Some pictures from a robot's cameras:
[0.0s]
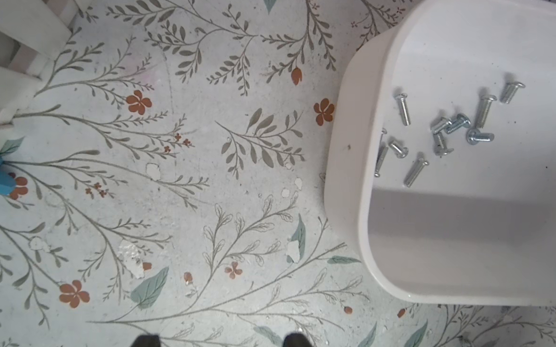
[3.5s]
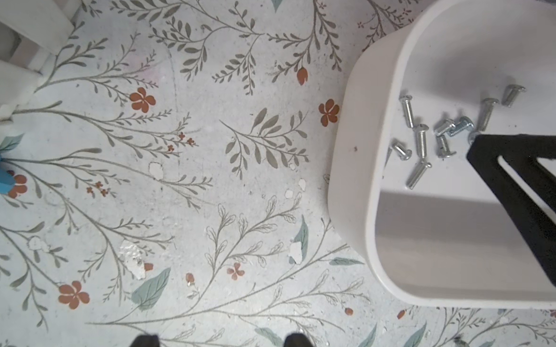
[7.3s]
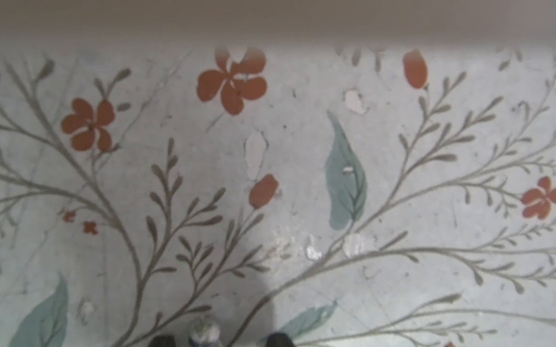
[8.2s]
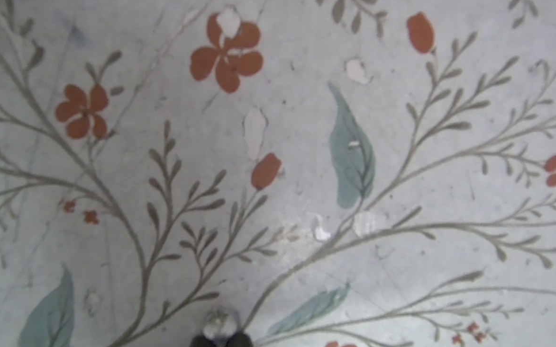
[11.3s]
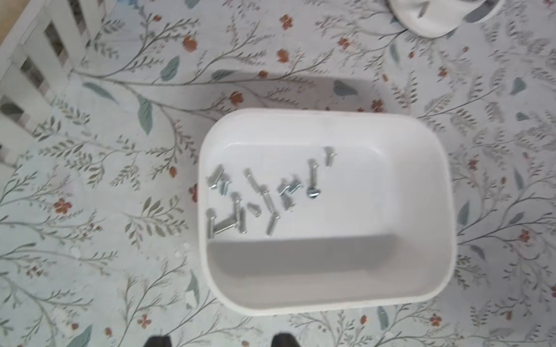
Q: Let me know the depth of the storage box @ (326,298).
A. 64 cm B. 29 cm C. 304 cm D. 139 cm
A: B
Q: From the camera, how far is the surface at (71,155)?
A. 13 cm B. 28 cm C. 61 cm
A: B
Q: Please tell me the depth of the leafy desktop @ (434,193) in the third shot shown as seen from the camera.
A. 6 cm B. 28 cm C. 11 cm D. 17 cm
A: C
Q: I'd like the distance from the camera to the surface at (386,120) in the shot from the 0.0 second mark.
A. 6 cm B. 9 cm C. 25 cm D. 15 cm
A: C
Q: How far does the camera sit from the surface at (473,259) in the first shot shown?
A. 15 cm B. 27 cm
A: B
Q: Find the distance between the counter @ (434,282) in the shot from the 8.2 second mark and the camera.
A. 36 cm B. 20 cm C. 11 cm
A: C
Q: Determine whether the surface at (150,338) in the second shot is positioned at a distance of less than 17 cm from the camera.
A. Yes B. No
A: A
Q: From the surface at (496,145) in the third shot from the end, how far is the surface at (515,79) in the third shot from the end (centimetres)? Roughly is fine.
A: 2 cm
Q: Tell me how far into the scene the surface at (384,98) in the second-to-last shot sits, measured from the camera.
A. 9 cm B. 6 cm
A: A
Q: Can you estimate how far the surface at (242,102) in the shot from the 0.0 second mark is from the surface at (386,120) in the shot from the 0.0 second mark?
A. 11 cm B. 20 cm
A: A
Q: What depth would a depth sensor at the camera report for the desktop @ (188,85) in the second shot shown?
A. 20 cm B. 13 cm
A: A
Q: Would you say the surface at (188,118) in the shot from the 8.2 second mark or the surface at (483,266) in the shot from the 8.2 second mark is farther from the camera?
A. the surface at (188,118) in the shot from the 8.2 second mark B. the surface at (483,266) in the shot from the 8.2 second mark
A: B
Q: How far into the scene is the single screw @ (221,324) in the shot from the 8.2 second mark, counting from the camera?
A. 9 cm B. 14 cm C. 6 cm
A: A
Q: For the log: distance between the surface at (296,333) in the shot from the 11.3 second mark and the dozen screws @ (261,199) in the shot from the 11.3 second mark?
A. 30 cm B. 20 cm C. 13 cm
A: C
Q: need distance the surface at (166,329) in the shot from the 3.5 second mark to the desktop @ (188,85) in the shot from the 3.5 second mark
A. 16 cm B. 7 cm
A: A
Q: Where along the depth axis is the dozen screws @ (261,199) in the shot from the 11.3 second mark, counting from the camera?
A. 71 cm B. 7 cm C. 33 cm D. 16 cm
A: C
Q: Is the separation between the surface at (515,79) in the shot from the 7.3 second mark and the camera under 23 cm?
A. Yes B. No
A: A
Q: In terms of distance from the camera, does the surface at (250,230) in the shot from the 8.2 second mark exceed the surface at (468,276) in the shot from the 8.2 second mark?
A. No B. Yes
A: A
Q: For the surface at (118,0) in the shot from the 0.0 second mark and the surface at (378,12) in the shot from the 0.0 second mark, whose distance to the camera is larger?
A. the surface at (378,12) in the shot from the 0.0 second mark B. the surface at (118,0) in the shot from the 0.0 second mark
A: A
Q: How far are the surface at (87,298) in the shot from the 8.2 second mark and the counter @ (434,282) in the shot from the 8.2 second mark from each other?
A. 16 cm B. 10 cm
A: B
